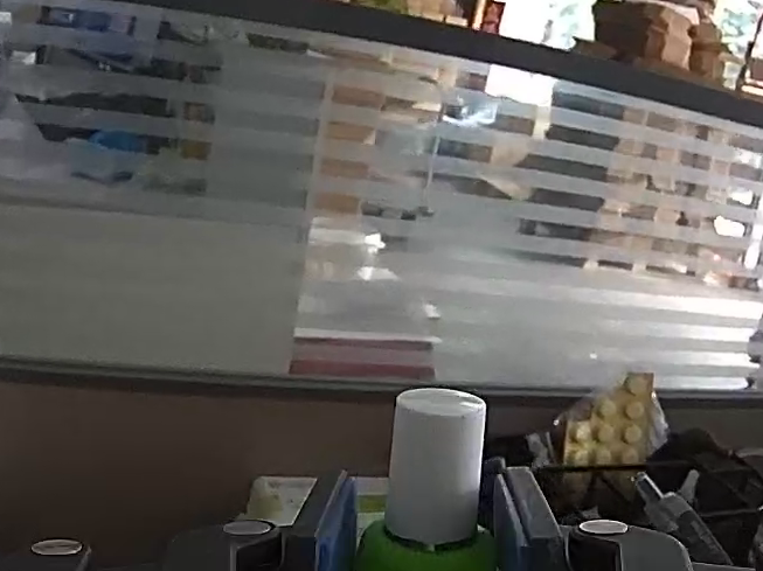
[INFO] the white cap located at <434, 481>_width: 0.014 meters
[INFO] longest extent of the white cap located at <434, 481>: 0.024 meters
[INFO] the white cap located at <434, 481> depth estimate: 0.128 meters
